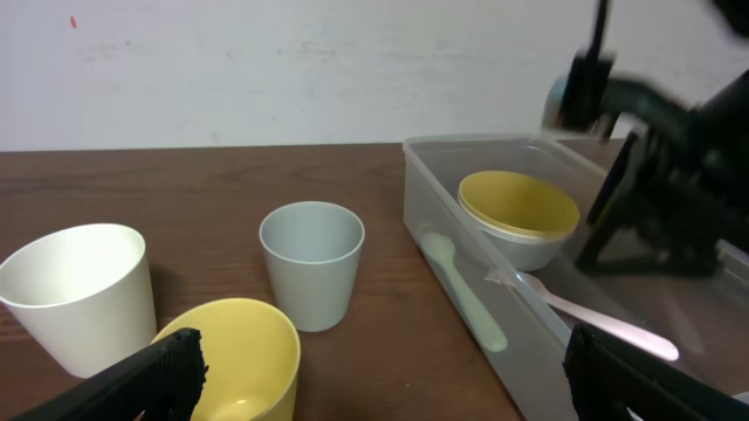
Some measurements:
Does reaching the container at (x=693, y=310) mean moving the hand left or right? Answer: Right, no doubt.
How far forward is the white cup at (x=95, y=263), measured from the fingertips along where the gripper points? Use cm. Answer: Estimated 15.7 cm.
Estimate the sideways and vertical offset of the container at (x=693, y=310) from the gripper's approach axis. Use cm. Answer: Aligning the claw with the container at (x=693, y=310) in the gripper's own frame takes 24.8 cm right and 12.7 cm down.
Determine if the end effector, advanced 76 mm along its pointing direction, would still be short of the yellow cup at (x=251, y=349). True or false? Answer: true
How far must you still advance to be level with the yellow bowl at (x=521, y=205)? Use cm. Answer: 30.6 cm ahead.
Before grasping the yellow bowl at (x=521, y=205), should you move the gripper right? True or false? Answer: true
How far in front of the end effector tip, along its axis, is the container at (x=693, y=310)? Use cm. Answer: About 16.0 cm, forward only.
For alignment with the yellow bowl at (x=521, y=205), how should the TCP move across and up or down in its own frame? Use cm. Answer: Shift 15.8 cm right and 10.5 cm down.
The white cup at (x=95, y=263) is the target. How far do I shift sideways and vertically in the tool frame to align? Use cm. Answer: Move the gripper 20.4 cm left and 8.2 cm down.
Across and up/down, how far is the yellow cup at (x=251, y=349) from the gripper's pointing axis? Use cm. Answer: Go 7.7 cm left and 10.7 cm down.
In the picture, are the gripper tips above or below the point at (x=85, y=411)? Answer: In the picture, the gripper tips are above the point at (x=85, y=411).
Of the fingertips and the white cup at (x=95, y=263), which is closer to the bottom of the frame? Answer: The fingertips are closer to the bottom edge than the white cup at (x=95, y=263).
